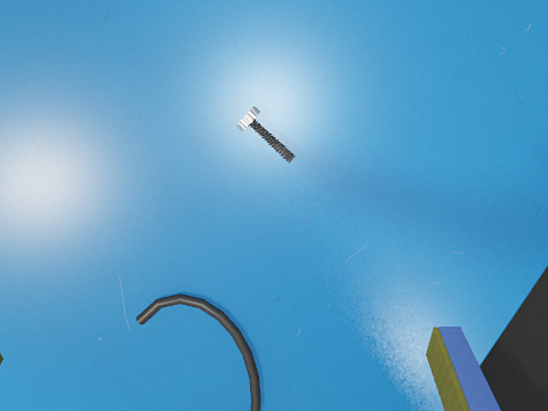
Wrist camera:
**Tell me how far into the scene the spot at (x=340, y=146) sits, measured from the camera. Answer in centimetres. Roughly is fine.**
Around 26 centimetres

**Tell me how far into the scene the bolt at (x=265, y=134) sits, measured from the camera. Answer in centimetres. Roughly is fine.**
Around 25 centimetres

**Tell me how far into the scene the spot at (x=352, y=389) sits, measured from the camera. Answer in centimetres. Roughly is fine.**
Around 30 centimetres

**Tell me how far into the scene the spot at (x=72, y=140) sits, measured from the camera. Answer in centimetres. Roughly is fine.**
Around 26 centimetres

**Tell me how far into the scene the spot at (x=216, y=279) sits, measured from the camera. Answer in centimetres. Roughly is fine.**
Around 28 centimetres

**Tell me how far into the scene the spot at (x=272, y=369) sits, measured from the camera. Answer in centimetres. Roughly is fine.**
Around 30 centimetres

